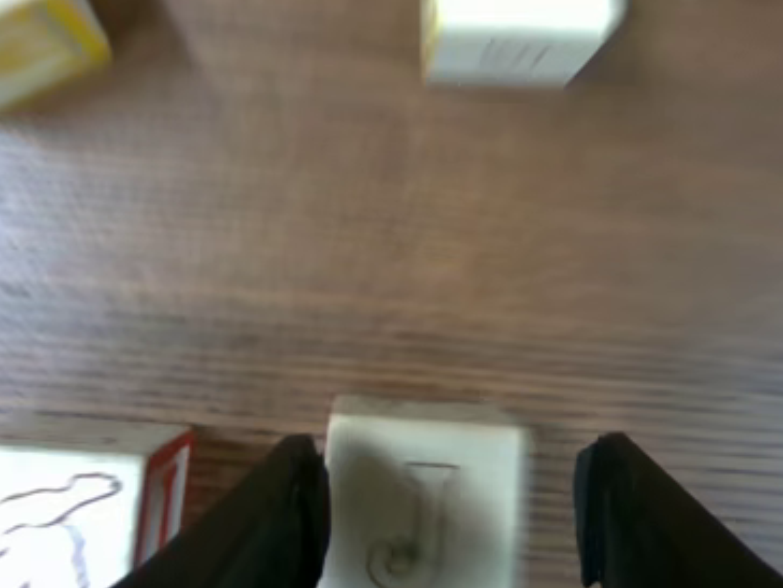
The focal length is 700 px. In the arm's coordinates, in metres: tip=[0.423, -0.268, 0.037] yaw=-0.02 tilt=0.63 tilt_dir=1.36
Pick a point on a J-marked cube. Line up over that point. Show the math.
J-marked cube: at (420, 509)
Where the gripper would land: (446, 459)
Gap right in the picture ≈ -0.004 m
Gap up in the picture ≈ -0.007 m
Picture right, in the arm's axes = (cos(yaw), sin(yaw)) = (cos(-0.02), sin(-0.02)) = (1.000, -0.020)
Picture up, in the arm's axes = (-sin(yaw), cos(yaw)) = (0.020, 1.000)
Move = gap right × picture right + gap up × picture up = -0.004 × (1.000, -0.020) + (-0.007) × (0.020, 1.000) = (-0.004, -0.007) m
New position = tip + move = (0.423, -0.268) + (-0.004, -0.007) = (0.419, -0.275) m
Distance to move = √((-0.004)² + (-0.007)²) = 0.008 m
Lined up to begin with (within 0.02 m)? 0.008 < 0.02, so yes
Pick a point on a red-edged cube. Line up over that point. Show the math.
Red-edged cube: at (20, 530)
Where the gripper would land: (446, 459)
Gap right in the picture ≈ -0.060 m
Gap up in the picture ≈ -0.009 m
Picture right, in the arm's axes = (cos(yaw), sin(yaw)) = (cos(-0.02), sin(-0.02)) = (1.000, -0.020)
Picture up, in the arm's axes = (-sin(yaw), cos(yaw)) = (0.020, 1.000)
Move = gap right × picture right + gap up × picture up = -0.060 × (1.000, -0.020) + (-0.009) × (0.020, 1.000) = (-0.060, -0.008) m
New position = tip + move = (0.423, -0.268) + (-0.060, -0.008) = (0.363, -0.276) m
Distance to move = √((-0.060)² + (-0.008)²) = 0.061 m
Lined up to begin with (within 0.02 m)? 0.061 ≥ 0.02, so no
